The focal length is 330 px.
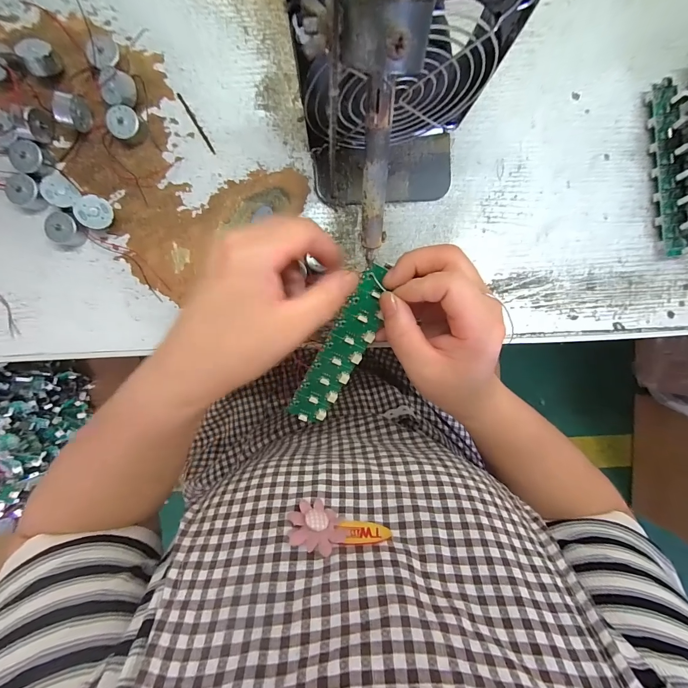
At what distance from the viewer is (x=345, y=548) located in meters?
0.199

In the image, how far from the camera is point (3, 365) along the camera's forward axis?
394mm

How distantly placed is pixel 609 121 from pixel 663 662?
14.57 inches

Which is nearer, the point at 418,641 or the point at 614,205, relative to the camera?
the point at 418,641

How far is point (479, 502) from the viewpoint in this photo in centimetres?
23.1

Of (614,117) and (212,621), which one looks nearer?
(212,621)

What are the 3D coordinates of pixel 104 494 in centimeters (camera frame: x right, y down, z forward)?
(-16.3, 10.2, 22.4)

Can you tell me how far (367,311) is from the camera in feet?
0.770

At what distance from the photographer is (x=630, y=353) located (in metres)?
0.941

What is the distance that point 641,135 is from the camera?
10.69 inches

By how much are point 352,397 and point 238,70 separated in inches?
13.41

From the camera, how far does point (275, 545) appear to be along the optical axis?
0.198 m

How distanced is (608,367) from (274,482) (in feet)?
3.653

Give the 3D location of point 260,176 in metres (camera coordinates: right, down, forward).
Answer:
(-0.068, -0.136, 0.269)

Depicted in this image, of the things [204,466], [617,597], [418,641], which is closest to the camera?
[418,641]

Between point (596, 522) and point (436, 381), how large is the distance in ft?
0.644

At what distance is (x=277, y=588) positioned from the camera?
182 millimetres

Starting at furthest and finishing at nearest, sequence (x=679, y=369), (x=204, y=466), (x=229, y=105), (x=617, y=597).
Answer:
(x=679, y=369)
(x=204, y=466)
(x=229, y=105)
(x=617, y=597)

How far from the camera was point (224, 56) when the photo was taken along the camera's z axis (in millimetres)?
260

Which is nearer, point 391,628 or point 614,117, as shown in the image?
point 391,628

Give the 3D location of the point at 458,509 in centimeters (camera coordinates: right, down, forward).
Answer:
(7.7, 11.2, 22.3)

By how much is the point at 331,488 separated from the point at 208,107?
1.013 feet

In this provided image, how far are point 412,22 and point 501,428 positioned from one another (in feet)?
0.799
